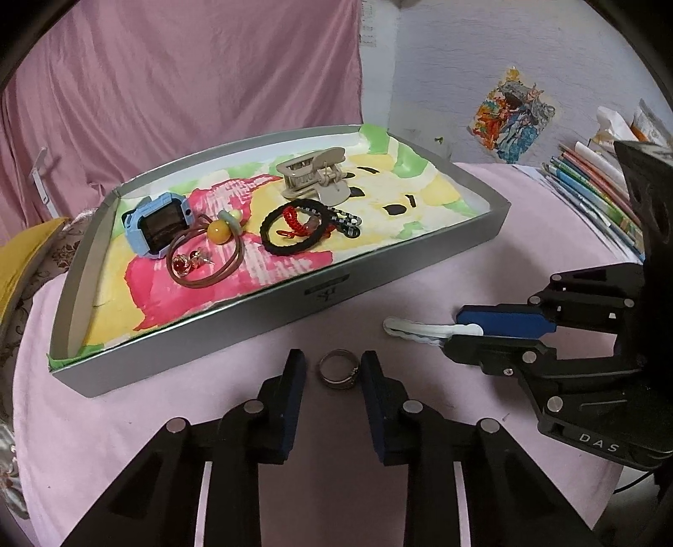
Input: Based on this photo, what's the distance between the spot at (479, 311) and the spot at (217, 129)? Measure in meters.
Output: 1.153 meters
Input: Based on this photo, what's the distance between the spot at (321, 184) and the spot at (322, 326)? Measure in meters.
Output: 0.124 meters
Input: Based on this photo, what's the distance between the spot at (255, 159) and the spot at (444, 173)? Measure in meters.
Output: 0.220 meters
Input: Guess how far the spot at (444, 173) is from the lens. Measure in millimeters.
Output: 234 millimeters
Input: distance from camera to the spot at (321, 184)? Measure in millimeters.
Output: 202 millimeters
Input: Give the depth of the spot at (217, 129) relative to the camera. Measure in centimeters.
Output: 84.9 centimeters
